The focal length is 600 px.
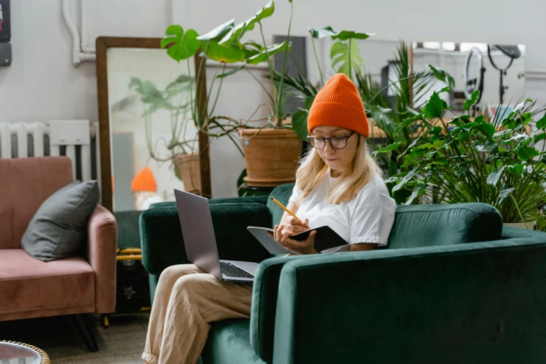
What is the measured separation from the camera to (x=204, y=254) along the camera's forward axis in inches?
68.6

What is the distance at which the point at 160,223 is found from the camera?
215 cm

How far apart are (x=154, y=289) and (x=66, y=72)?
63.7 inches

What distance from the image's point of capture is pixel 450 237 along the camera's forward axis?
148 centimetres

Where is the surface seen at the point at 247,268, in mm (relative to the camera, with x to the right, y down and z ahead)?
(-76, 262, 1811)

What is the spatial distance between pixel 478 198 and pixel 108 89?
2.08 meters

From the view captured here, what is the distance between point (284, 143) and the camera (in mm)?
2844

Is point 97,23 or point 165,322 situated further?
point 97,23

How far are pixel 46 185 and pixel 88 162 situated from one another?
0.32m

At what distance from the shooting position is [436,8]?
12.6 feet

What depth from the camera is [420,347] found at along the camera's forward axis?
1.29 meters

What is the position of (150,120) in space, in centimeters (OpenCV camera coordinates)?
(-65, -33, 322)

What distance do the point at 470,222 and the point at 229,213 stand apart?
1.02 meters

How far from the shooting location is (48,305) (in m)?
2.41

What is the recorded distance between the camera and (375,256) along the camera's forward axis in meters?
1.26

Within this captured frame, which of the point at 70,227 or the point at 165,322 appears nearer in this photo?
the point at 165,322

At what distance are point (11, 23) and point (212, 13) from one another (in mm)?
1077

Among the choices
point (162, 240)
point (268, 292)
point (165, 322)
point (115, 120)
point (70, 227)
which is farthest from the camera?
point (115, 120)

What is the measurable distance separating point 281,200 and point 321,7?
68.4 inches

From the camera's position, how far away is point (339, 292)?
3.99 feet

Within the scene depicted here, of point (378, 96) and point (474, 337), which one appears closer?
point (474, 337)

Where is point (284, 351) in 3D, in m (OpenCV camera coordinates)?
(0.02, 0.34, 1.21)

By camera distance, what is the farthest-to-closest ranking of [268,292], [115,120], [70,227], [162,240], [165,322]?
1. [115,120]
2. [70,227]
3. [162,240]
4. [165,322]
5. [268,292]
